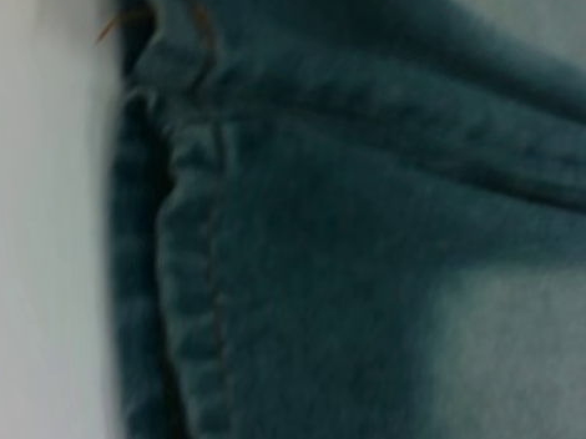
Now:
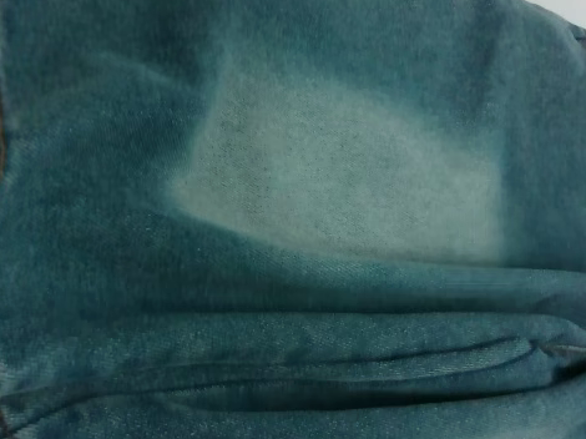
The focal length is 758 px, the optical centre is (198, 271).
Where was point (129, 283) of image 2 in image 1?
[326, 13]
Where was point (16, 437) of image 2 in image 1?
[219, 128]
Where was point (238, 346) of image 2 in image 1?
[428, 104]
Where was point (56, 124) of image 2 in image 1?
out of view
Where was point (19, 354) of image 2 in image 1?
[237, 35]
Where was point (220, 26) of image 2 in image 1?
out of view
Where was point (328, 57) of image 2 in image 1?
out of view
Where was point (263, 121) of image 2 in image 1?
out of view
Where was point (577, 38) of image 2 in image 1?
out of view
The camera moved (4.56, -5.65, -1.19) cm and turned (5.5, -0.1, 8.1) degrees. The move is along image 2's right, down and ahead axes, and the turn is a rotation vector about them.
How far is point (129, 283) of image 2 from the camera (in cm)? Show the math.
Match in image 1: (326, 13)
Lens distortion: small
Without the rotation = (326, 13) rotated by (-5.5, 0.1, -8.1) degrees = (292, 77)
Parallax in y = 77 - 283 = -206 px
Pixels from centre = 77 - 271 = -194 px
Depth = (focal length * move down - pixels from centre * move ahead) / parallax = (758 * (-5.65) - (-194) * (-1.19)) / (-206) = (-4282.7 - 230.86) / (-206) = -4513.56 / (-206) = 21.9 cm
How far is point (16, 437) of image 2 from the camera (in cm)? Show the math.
Match in image 1: (219, 128)
Lens distortion: small
Without the rotation = (219, 128) rotated by (-5.5, 0.1, -8.1) degrees = (205, 200)
Parallax in y = 200 - 437 = -237 px
Pixels from centre = 200 - 271 = -71 px
Depth = (focal length * move down - pixels from centre * move ahead) / parallax = (758 * (-5.65) - (-71) * (-1.19)) / (-237) = (-4282.7 - 84.49) / (-237) = -4367.19 / (-237) = 18.4 cm
